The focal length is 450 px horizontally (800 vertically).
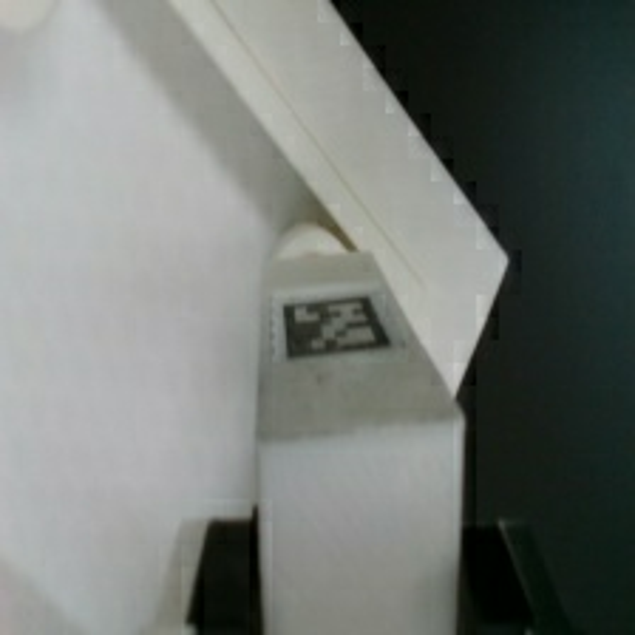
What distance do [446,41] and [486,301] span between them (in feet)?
0.187

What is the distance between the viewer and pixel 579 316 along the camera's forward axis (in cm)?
18.0

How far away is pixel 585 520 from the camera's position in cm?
18.9

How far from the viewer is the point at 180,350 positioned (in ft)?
0.523

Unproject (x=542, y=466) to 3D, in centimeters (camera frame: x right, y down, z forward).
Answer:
(9.0, 3.5, 18.4)

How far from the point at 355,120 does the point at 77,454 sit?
116 mm

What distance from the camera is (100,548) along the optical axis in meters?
0.163

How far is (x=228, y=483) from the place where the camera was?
16.6 cm

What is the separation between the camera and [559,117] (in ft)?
0.562

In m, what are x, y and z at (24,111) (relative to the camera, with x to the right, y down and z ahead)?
(-0.097, -0.037, 0.146)

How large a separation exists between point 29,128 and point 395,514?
14.2cm

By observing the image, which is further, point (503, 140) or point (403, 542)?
point (503, 140)

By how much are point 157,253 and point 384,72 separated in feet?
0.288

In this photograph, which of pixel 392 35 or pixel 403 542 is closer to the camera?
pixel 403 542

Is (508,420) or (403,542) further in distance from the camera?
(508,420)

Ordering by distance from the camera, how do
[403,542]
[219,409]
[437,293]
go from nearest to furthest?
[403,542], [437,293], [219,409]

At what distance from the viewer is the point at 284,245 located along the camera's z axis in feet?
0.503

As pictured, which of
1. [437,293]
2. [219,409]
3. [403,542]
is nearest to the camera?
[403,542]

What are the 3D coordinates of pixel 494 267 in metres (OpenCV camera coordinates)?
(0.056, -0.008, 0.144)

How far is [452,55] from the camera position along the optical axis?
164 mm

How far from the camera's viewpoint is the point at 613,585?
0.637 ft

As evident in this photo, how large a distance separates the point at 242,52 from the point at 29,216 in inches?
3.20
